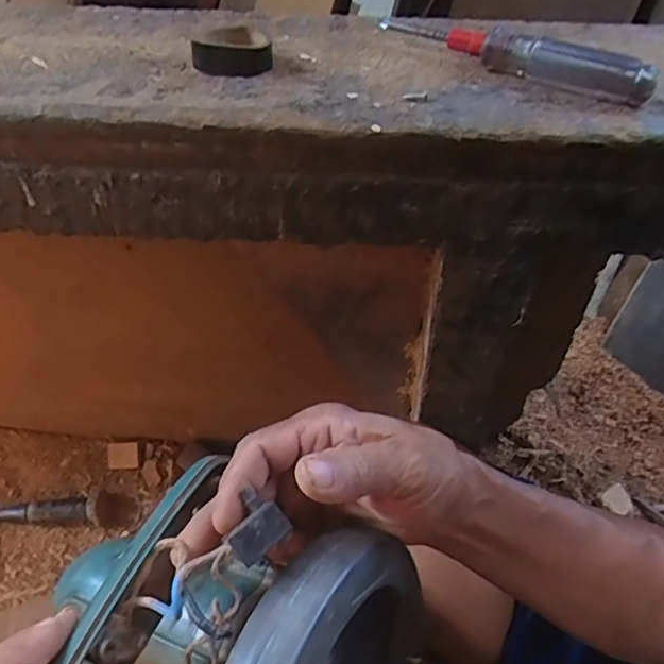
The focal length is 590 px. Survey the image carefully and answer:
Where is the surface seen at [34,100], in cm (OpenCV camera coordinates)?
(-17.3, -13.4, 34.5)

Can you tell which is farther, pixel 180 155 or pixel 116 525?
pixel 116 525

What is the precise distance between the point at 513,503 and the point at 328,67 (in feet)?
0.985

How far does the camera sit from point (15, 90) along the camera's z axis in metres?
0.352

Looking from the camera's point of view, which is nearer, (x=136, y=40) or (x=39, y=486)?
(x=136, y=40)

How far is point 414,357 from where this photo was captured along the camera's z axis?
1.730ft

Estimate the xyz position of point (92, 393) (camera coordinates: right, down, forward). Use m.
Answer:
(-0.308, 0.080, 0.755)

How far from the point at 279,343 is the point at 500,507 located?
1.218 feet

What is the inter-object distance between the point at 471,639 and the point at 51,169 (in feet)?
1.461

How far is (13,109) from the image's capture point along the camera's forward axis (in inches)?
13.36

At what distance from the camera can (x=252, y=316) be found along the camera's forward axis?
648 millimetres

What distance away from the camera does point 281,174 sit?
0.373m

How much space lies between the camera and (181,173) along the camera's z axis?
368 millimetres

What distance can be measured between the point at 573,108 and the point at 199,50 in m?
0.234

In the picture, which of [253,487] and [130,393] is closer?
[253,487]

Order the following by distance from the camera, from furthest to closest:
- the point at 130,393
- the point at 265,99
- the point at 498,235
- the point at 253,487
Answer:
the point at 130,393 > the point at 498,235 > the point at 265,99 > the point at 253,487

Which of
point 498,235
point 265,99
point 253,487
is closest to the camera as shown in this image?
point 253,487

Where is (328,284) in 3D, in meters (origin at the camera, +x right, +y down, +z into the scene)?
(-0.003, -0.039, 0.491)

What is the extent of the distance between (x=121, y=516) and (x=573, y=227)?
27.21 inches

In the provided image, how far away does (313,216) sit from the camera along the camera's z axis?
0.385 meters

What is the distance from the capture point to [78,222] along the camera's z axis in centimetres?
38.9

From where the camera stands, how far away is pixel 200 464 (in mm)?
315

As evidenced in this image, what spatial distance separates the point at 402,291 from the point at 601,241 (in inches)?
5.93
